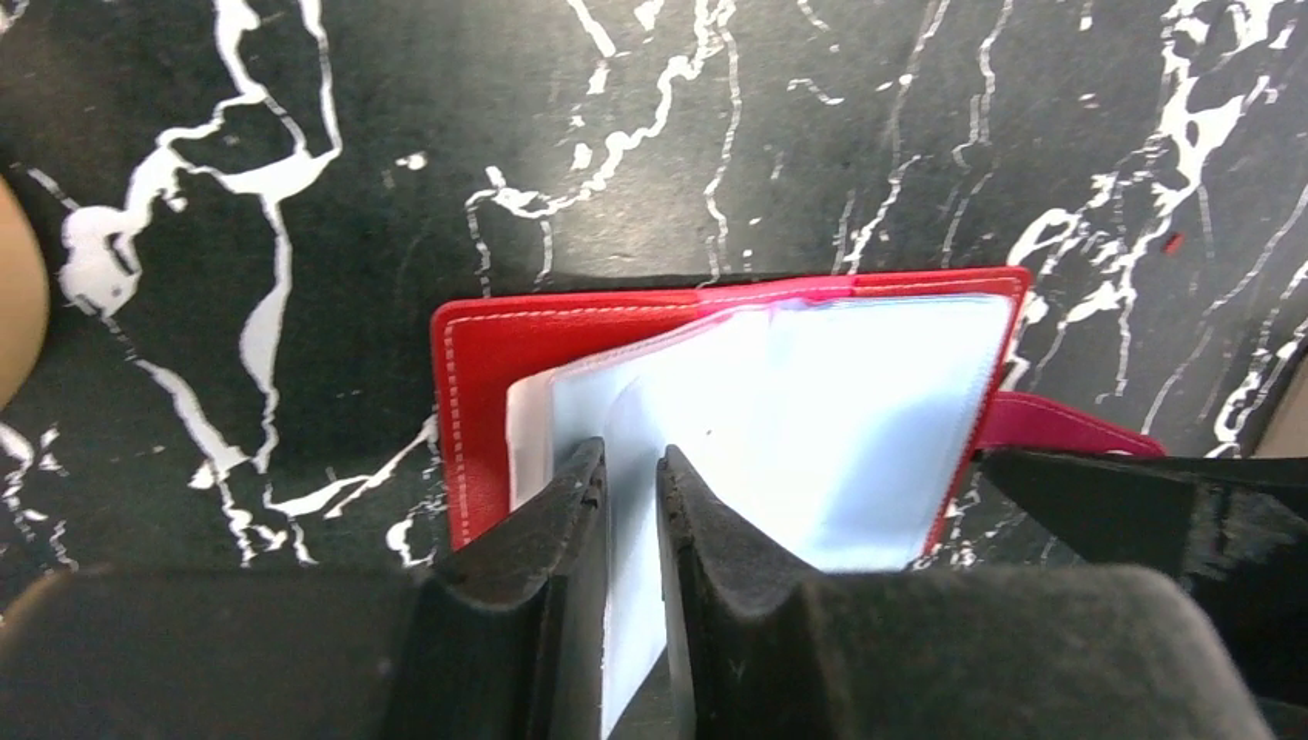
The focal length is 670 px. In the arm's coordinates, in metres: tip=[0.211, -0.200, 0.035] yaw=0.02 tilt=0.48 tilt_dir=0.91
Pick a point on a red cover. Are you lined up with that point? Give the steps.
Red cover: pixel (502, 338)
Spot straight below the gripper: (629, 451)
Gap right in the image ~ -0.025 m
Gap up in the image ~ 0.024 m
Image right, in the arm's axes = (cos(yaw), sin(yaw)) = (cos(0.02), sin(0.02)) = (1.000, 0.020)
Image up, in the arm's axes = (-sin(yaw), cos(yaw)) = (-0.020, 1.000)
Move = gap right * image right + gap up * image up = -0.025 * (1.000, 0.020) + 0.024 * (-0.020, 1.000) = (-0.025, 0.024) m
New position = tip + move = (0.211, -0.200) + (-0.025, 0.024) = (0.186, -0.176) m
Length of the move = sqrt((-0.025)**2 + 0.024**2) = 0.035 m
Lined up (within 0.02 m)? 0.035 >= 0.02, so no
